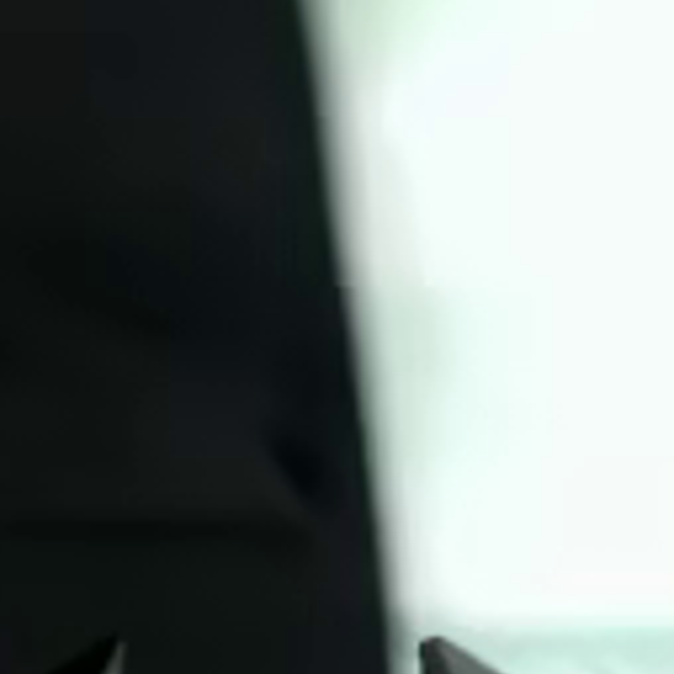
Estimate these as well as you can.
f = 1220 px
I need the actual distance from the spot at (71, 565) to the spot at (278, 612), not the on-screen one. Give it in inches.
Best guess: 2.0 in.
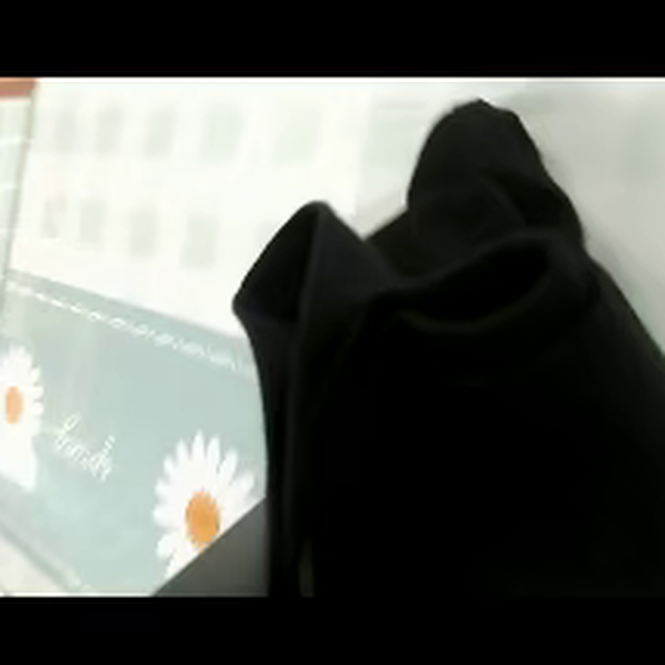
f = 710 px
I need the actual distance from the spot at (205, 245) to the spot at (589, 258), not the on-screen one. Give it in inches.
Best guess: 11.3 in.
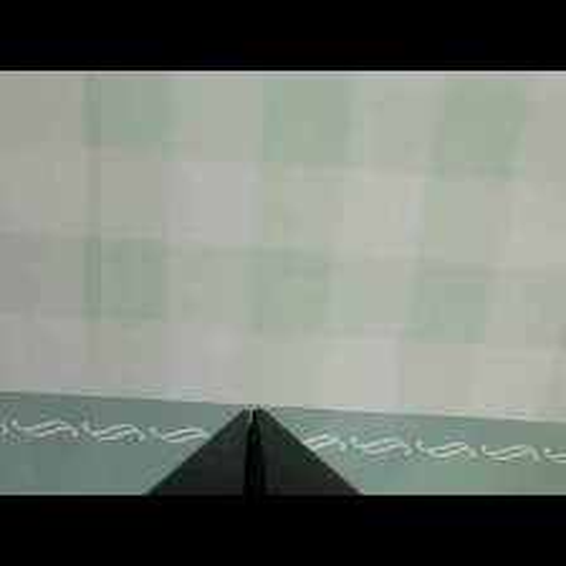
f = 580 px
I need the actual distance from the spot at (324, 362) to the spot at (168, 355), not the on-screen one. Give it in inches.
Best guess: 3.3 in.
